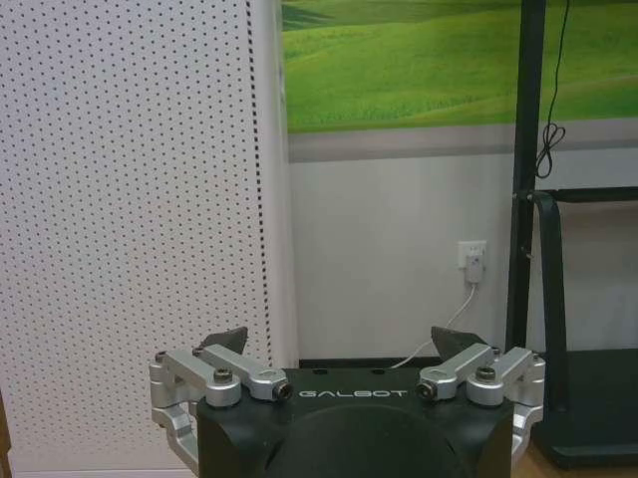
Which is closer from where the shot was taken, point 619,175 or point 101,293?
point 101,293

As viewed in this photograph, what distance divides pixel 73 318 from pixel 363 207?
790mm

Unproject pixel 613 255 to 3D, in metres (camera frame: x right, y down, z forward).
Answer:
(0.896, 0.031, 1.187)

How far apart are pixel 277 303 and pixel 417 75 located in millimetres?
795

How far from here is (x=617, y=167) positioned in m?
1.141

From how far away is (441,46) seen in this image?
1.098m

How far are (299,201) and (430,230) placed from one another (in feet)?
1.329

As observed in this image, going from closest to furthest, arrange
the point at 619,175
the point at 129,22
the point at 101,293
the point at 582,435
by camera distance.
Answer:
the point at 129,22, the point at 101,293, the point at 582,435, the point at 619,175

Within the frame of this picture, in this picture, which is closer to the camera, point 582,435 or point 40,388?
point 40,388

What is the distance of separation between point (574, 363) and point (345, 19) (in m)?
1.181

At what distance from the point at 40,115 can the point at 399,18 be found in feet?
3.001

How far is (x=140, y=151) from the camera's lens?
0.657 meters

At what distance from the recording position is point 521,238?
3.413ft

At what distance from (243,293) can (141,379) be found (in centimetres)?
26.0

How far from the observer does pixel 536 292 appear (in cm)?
119.8

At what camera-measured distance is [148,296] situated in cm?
70.2

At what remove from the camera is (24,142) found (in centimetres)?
65.9

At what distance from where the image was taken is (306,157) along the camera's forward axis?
1169 millimetres

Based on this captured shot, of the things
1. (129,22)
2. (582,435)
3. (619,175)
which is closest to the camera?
(129,22)

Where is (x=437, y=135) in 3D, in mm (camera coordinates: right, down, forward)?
(343, -318, 1143)

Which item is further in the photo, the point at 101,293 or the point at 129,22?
the point at 101,293

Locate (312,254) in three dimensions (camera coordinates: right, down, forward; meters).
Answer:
(-0.021, 0.029, 1.223)

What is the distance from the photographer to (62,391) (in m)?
0.742
